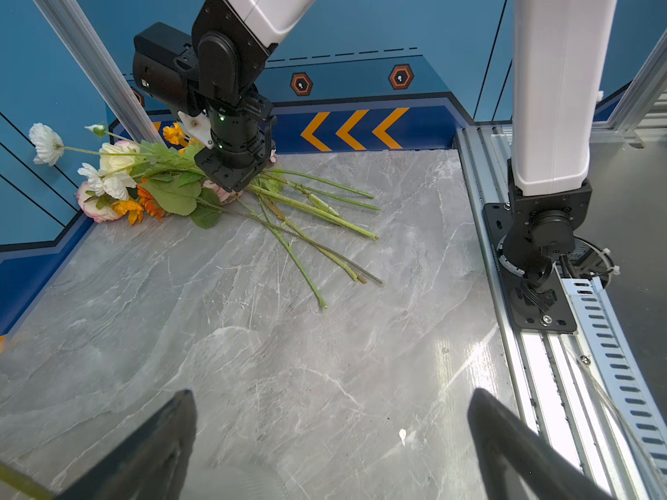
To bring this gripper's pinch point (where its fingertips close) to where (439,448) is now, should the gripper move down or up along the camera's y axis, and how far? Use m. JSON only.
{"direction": "down", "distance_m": 0.143}

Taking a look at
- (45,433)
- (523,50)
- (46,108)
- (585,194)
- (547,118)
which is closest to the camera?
(523,50)

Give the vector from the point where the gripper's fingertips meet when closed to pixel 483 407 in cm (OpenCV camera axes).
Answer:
(4.8, -0.3, -0.6)

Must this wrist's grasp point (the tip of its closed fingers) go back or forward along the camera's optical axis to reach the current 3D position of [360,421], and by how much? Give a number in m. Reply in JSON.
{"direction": "forward", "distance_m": 0.221}

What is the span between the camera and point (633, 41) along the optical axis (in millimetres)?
449

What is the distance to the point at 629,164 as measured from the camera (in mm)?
479

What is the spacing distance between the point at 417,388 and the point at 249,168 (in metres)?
0.346

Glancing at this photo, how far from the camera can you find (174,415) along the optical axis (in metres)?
0.081

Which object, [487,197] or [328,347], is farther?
[487,197]

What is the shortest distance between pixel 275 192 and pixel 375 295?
0.872 ft

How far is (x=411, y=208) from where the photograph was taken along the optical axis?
19.03 inches

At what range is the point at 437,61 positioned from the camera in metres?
0.503

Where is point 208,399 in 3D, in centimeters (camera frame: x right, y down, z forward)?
(-15.3, 17.1, 34.6)

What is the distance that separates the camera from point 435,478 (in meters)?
0.281

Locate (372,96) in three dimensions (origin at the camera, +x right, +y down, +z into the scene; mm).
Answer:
(78, -292, 566)

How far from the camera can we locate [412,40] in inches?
19.06

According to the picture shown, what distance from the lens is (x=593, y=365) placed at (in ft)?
1.052

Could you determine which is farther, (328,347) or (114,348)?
(114,348)

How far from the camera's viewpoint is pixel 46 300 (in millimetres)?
463

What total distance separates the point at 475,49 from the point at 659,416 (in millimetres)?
528

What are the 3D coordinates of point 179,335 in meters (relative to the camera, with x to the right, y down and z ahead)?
(-0.218, 0.112, 0.400)

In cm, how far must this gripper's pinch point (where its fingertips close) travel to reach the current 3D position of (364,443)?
25.6

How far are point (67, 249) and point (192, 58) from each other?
48.7cm

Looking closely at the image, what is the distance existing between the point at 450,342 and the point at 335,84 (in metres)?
0.485

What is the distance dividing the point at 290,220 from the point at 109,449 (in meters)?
0.366

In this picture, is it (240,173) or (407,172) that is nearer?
(240,173)

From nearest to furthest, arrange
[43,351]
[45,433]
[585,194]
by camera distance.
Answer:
1. [585,194]
2. [45,433]
3. [43,351]
